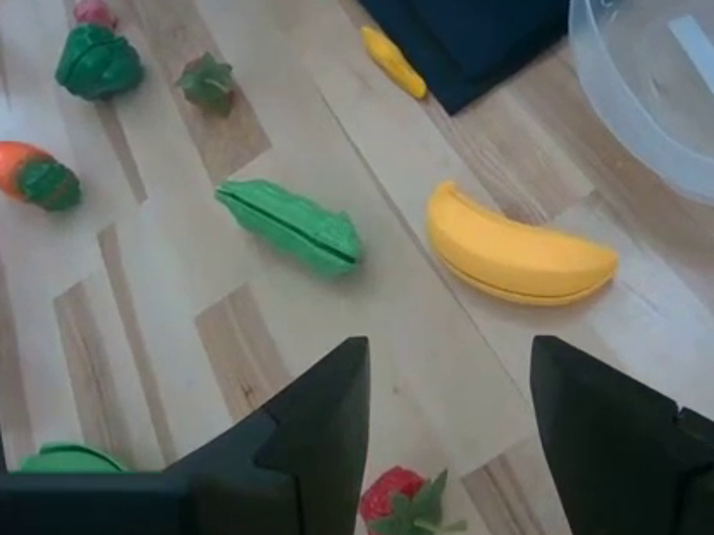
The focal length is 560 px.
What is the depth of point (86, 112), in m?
0.424
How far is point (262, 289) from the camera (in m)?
0.317
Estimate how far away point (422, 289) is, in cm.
28.8
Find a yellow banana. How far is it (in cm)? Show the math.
Pixel: (525, 264)
Endpoints: (426, 219), (594, 290)
Size in pixels = √((594 - 426)² + (290 - 219)²) = 182 px
True size ≈ 8.4 cm
Depth = focal length × true size / size in pixels = 560 × 8.4 / 182 = 25.8 cm
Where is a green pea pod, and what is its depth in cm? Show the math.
Pixel: (312, 231)
Endpoints: (275, 246), (304, 197)
Size in pixels = √((304 - 275)² + (246 - 197)²) = 57 px
True size ≈ 3.0 cm
Depth = focal length × true size / size in pixels = 560 × 3.0 / 57 = 29.5 cm
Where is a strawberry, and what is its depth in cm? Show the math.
Pixel: (403, 499)
Endpoints: (369, 534), (441, 501)
Size in pixels = √((441 - 369)² + (534 - 501)²) = 79 px
True size ≈ 3.4 cm
Depth = focal length × true size / size in pixels = 560 × 3.4 / 79 = 24.1 cm
